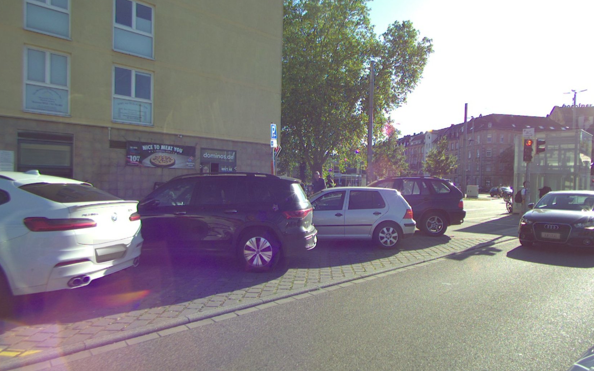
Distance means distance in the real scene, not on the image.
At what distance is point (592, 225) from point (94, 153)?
52.5ft

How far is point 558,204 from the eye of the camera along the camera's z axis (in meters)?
10.2

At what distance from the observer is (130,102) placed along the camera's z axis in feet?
48.3

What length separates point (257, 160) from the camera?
18.7m

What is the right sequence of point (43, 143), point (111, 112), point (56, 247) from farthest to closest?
point (111, 112), point (43, 143), point (56, 247)

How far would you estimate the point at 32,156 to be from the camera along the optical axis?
12625 millimetres

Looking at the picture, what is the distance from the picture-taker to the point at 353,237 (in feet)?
27.7

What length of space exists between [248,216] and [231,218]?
1.05 ft

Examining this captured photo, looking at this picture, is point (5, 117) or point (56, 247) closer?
point (56, 247)

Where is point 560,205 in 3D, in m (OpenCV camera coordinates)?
(6.66, 0.48, 9.01)

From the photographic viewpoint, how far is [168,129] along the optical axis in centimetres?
1554

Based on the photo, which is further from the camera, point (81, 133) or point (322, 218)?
point (81, 133)

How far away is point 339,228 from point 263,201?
9.33 ft

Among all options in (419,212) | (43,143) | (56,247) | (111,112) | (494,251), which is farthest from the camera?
(111,112)

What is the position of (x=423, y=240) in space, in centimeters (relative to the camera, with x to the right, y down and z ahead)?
(337, 140, 948)

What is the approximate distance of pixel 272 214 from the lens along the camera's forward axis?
6054 mm

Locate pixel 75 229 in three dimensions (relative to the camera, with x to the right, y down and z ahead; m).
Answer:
(-2.47, 0.48, 4.01)

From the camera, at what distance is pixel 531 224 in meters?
8.72

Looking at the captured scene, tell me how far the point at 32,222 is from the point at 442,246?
791 centimetres

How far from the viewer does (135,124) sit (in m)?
14.6

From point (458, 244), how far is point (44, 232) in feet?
27.1

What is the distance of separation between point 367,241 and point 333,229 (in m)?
1.28

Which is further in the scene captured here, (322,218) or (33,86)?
(33,86)
